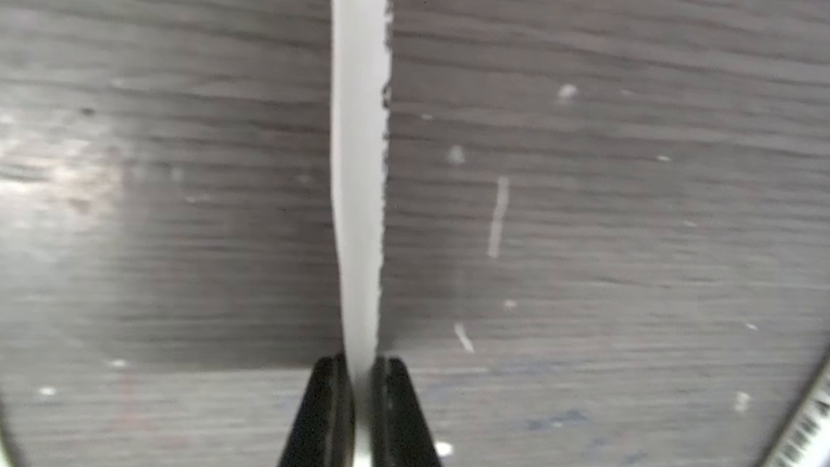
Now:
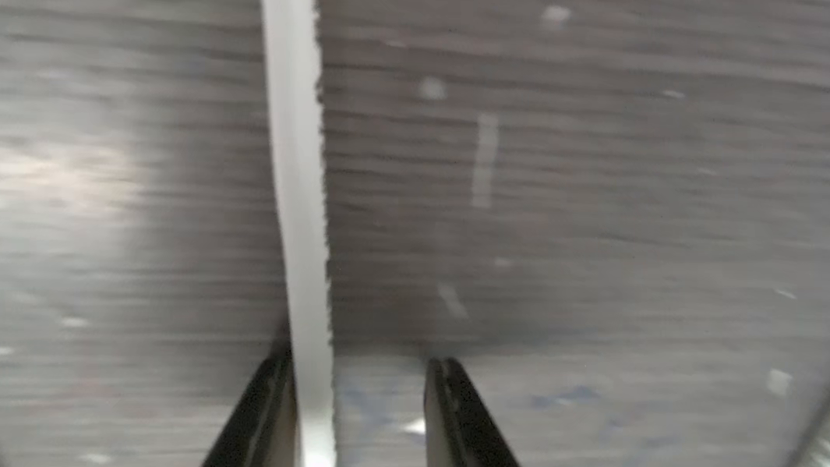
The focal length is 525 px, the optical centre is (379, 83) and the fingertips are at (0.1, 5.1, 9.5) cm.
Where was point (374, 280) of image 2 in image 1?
[397, 321]
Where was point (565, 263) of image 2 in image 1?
[564, 303]
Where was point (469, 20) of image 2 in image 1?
[492, 97]
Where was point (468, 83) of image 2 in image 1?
[488, 150]
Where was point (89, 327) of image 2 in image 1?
[132, 368]
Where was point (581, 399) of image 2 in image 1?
[571, 422]
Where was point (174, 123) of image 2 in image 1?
[225, 186]
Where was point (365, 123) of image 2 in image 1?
[396, 184]
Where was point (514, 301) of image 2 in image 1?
[518, 337]
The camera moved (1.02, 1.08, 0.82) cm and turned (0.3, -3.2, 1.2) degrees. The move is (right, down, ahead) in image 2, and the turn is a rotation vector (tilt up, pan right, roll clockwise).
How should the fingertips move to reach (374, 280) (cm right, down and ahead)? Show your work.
In image 1: (397, 321)
Lens distortion: small
With the camera's turn undone = (397, 321) rotated by (-0.3, 3.2, -1.2) degrees = (432, 324)
Disparity in x = 432 − 374 = 58 px
Pixels from centre = 432 − 379 = 53 px
Depth = (focal length × move right − pixels from centre × move ahead) / disparity = (525 × 1.02 − 53 × 0.82) / 58 = (535.5 − 43.46) / 58 = 492.04 / 58 = 8.5 cm
Right of the camera ≈ -0.1 cm
Down from the camera ≈ 3.0 cm
From the fingertips = (right, down, depth) − fingertips = (-0.1, 3.0, 8.5) − (0.1, 5.1, 9.5) = (-0.2, -2.1, -1.0) cm
Is that point where the fingertips would close? no
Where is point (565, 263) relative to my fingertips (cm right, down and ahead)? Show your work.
In image 1: (564, 303)
Lens distortion: small, but non-square pixels can throw off triangulation
Depth ≈ 9.6 cm
Right of the camera ≈ 3.4 cm
Down from the camera ≈ 3.1 cm
From the fingertips = (right, down, depth) − fingertips = (3.4, 3.1, 9.6) − (0.1, 5.1, 9.5) = (3.3, -2.0, 0.1) cm
Is that point where the fingertips would close? maybe
